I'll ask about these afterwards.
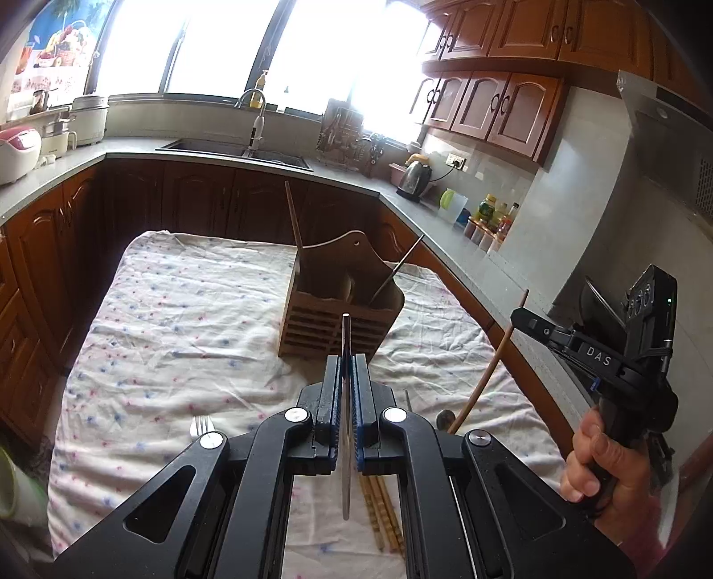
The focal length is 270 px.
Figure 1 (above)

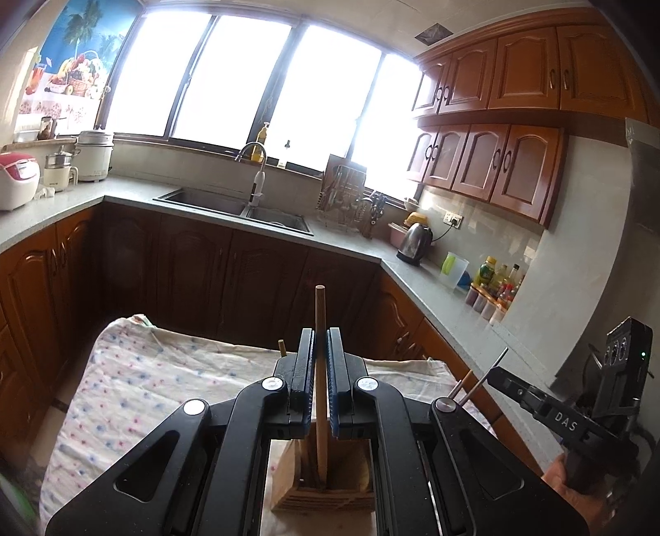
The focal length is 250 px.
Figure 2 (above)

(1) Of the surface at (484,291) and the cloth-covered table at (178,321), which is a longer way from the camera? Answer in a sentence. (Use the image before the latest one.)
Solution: I'd go with the surface at (484,291).
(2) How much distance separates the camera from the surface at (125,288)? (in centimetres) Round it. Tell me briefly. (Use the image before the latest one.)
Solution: Close to 37 cm.
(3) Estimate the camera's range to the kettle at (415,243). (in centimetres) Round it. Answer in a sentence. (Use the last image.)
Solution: It's about 131 cm away.
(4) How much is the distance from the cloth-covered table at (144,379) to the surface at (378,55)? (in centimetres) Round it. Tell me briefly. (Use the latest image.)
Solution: ~227 cm
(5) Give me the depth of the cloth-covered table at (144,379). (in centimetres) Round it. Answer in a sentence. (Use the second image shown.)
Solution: The depth is 31 cm.
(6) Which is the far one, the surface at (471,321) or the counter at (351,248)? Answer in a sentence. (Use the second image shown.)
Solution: It's the counter at (351,248).
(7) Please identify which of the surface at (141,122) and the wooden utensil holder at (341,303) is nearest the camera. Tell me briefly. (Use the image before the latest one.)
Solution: The wooden utensil holder at (341,303).
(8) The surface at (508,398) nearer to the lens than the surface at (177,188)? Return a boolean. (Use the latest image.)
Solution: true
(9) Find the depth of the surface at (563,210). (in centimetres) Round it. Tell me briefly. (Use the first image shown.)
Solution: Estimated at 71 cm.
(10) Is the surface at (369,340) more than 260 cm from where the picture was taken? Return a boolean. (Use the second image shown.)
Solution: false
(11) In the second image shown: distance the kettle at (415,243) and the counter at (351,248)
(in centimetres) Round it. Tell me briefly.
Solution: Somewhere around 37 cm.
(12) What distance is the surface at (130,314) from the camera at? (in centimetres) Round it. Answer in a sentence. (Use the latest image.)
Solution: The camera is 114 cm from the surface at (130,314).
